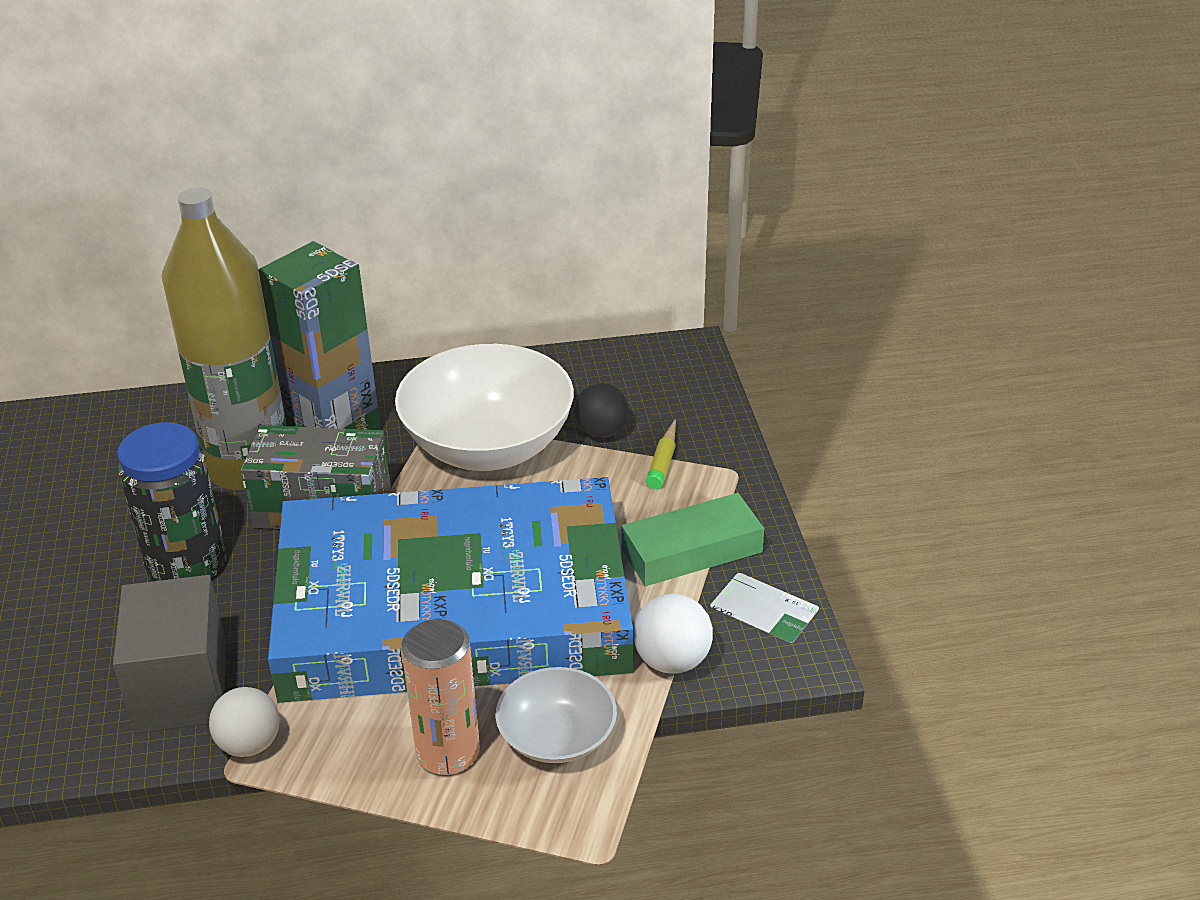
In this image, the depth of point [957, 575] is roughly 2.64m.
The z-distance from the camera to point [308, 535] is 1.40m.
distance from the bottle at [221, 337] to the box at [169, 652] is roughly 0.32m
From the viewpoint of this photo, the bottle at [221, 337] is 1.43m away.
